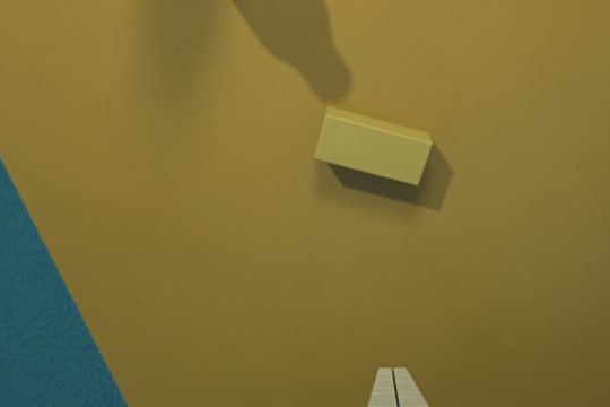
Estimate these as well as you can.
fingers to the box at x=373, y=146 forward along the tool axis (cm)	26.6
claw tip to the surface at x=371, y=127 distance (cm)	26.7
